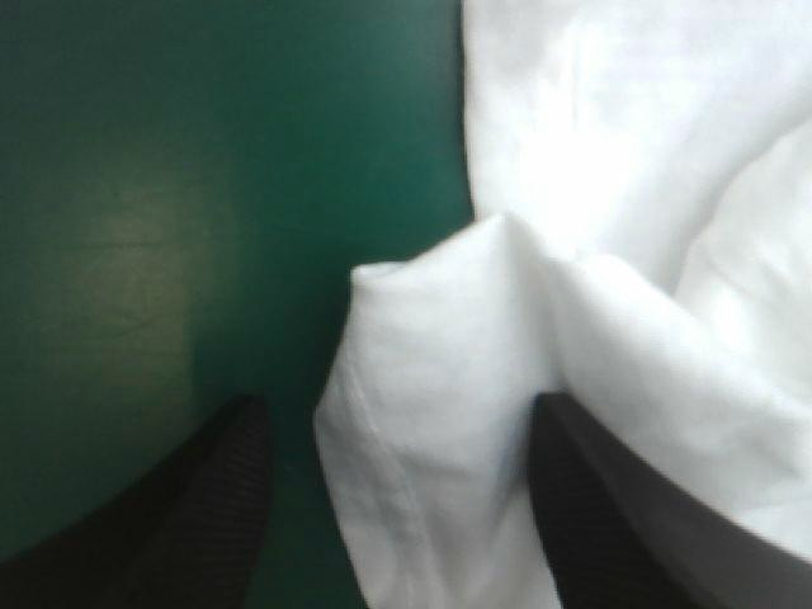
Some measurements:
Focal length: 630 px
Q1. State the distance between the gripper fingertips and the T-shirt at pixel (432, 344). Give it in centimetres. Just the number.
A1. 2.3

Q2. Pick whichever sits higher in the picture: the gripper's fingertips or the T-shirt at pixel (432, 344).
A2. the T-shirt at pixel (432, 344)

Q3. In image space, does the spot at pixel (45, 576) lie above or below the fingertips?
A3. below

